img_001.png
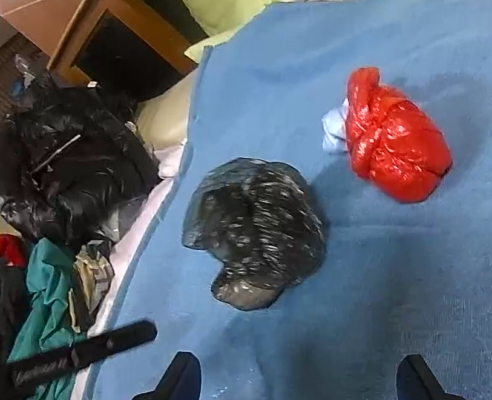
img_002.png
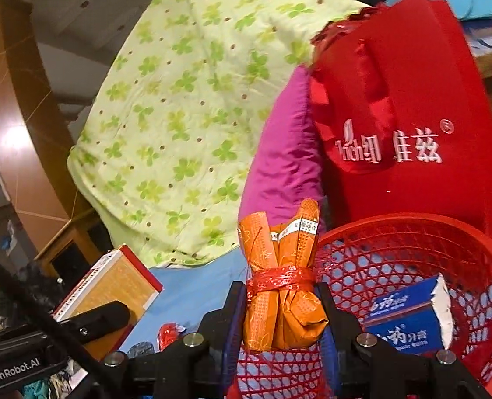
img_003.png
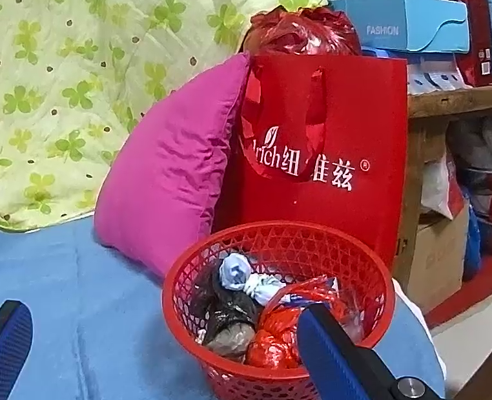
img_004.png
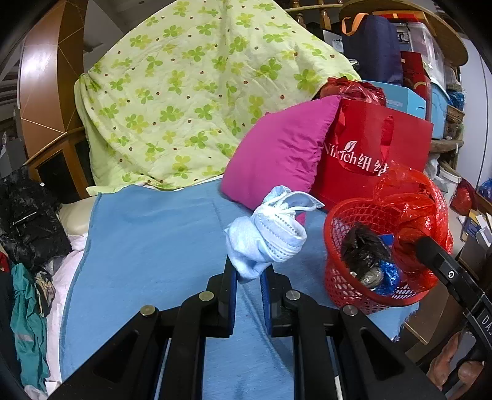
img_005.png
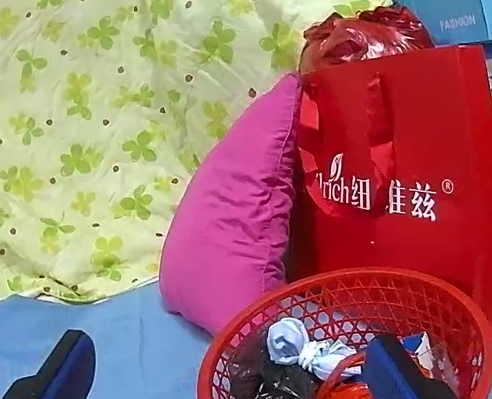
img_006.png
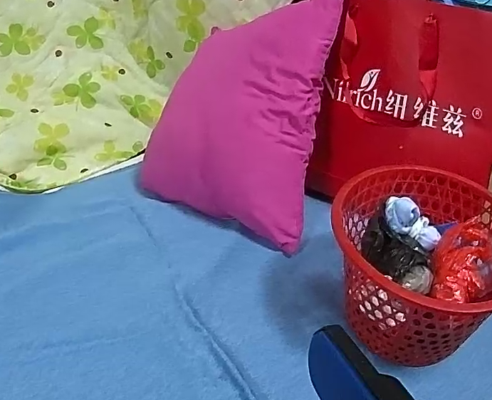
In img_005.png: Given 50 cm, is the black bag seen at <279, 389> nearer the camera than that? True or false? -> True
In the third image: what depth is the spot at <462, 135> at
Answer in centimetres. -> Close to 121.8 cm.
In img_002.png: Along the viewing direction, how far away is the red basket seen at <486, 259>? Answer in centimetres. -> 14.0 cm.
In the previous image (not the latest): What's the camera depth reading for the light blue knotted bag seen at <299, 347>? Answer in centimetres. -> Somewhere near 31.7 cm.
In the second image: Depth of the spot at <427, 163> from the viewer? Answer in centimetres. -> Looks like 23.8 cm.
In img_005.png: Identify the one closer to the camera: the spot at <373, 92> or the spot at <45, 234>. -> The spot at <373, 92> is nearer.
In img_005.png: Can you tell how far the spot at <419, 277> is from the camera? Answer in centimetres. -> About 37.7 cm.
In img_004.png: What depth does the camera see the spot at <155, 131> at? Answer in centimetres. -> It's roughly 88.3 cm from the lens.
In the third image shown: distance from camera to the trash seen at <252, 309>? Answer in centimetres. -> Looks like 38.7 cm.
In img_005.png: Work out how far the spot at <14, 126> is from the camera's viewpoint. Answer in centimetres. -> I'd estimate 116.6 cm.
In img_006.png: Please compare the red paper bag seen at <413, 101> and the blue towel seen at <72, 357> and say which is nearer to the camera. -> The blue towel, it seems.
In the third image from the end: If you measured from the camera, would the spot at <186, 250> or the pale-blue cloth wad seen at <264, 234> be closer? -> It looks like the pale-blue cloth wad seen at <264, 234> is nearer.
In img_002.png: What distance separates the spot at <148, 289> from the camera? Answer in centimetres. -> That's 18.0 cm.
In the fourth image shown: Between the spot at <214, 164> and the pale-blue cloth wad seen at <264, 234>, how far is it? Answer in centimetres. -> Looks like 90.5 cm.
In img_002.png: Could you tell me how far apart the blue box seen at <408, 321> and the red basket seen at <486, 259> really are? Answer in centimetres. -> Estimated: 9.7 cm.
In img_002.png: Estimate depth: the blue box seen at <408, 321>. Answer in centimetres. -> Somewhere near 19.9 cm.
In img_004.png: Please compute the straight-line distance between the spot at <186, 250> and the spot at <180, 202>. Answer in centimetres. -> Approximately 27.4 cm.
